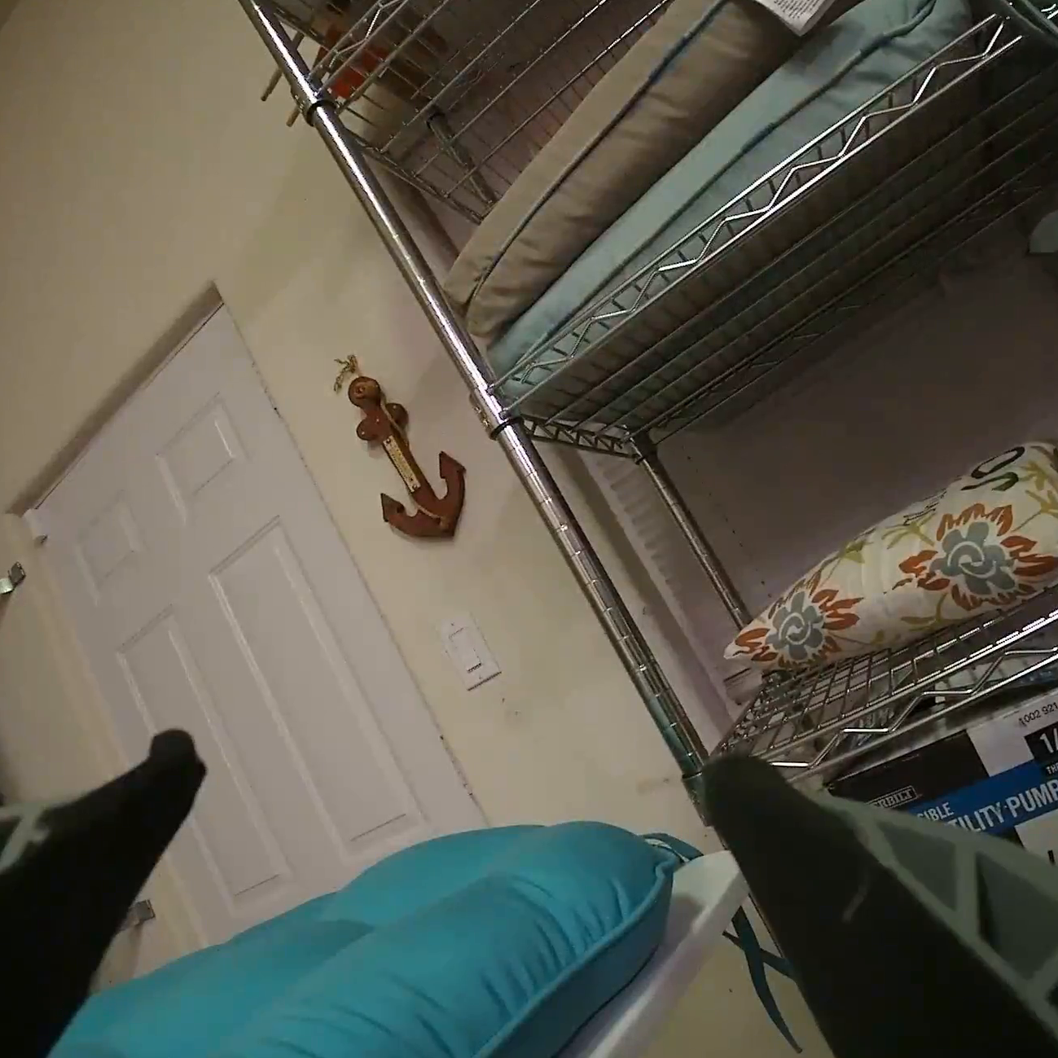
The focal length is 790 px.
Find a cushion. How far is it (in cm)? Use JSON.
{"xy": [964, 555], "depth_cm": 57.6}
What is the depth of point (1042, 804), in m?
0.52
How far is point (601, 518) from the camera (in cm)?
116.2
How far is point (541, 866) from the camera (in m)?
0.42
